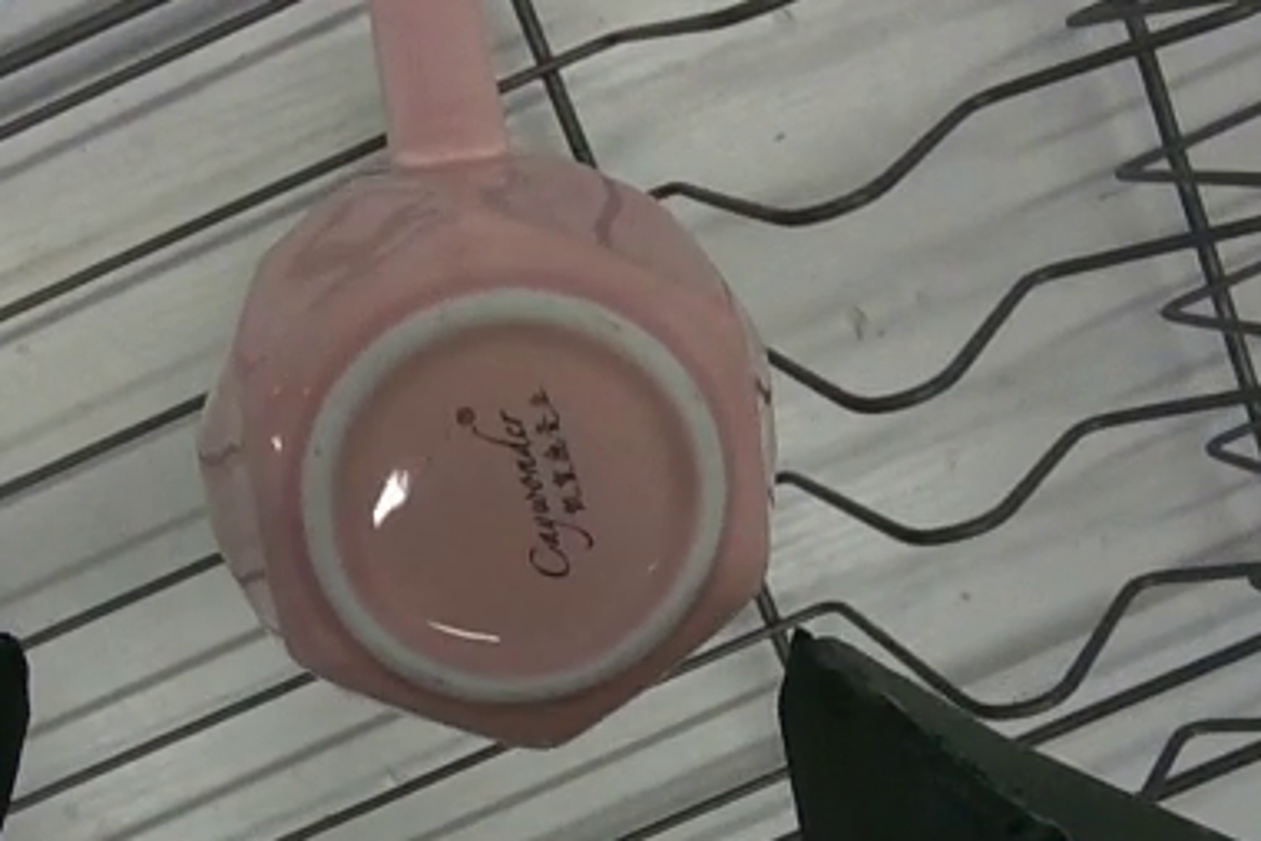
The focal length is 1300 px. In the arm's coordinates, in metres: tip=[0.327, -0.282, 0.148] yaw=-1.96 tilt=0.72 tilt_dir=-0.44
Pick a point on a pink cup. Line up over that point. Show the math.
Pink cup: pixel (491, 425)
Spot straight below the gripper: (392, 718)
Error right in the picture ≈ 0.011 m
Error up in the picture ≈ 0.035 m
Picture right, in the arm's axes = (cos(yaw), sin(yaw)) = (cos(-1.96), sin(-1.96)) = (-0.379, -0.925)
Picture up, in the arm's axes = (-sin(yaw), cos(yaw)) = (0.925, -0.379)
Move = error right × picture right + error up × picture up = 0.011 × (-0.379, -0.925) + 0.035 × (0.925, -0.379) = (0.028, -0.023) m
Target = tip + move = (0.327, -0.282) + (0.028, -0.023) = (0.355, -0.305) m
Distance to move = √(0.028² + (-0.023)²) = 0.036 m
Lined up before the move (within 0.02 m)? 0.036 ≥ 0.02, so no
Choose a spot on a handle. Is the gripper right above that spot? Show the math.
Handle: pixel (425, 14)
Spot straight below the gripper: (392, 718)
Error right in the picture ≈ 0.004 m
Error up in the picture ≈ 0.089 m
Picture right, in the arm's axes = (cos(yaw), sin(yaw)) = (cos(-1.96), sin(-1.96)) = (-0.379, -0.925)
Picture up, in the arm's axes = (-sin(yaw), cos(yaw)) = (0.925, -0.379)
Move = error right × picture right + error up × picture up = 0.004 × (-0.379, -0.925) + 0.089 × (0.925, -0.379) = (0.081, -0.037) m
Target = tip + move = (0.327, -0.282) + (0.081, -0.037) = (0.408, -0.319) m
Distance to move = √(0.081² + (-0.037)²) = 0.089 m
Lined up (within 0.02 m)? 0.089 ≥ 0.02, so no
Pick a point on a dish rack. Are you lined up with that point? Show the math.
Dish rack: pixel (1064, 114)
Spot straight below the gripper: (392, 718)
Error right in the picture ≈ 0.145 m
Error up in the picture ≈ 0.097 m
Picture right, in the arm's axes = (cos(yaw), sin(yaw)) = (cos(-1.96), sin(-1.96)) = (-0.379, -0.925)
Picture up, in the arm's axes = (-sin(yaw), cos(yaw)) = (0.925, -0.379)
Move = error right × picture right + error up × picture up = 0.145 × (-0.379, -0.925) + 0.097 × (0.925, -0.379) = (0.035, -0.171) m
Target = tip + move = (0.327, -0.282) + (0.035, -0.171) = (0.362, -0.453) m
Distance to move = √(0.035² + (-0.171)²) = 0.175 m
Lined up (within 0.02 m)? 0.175 ≥ 0.02, so no
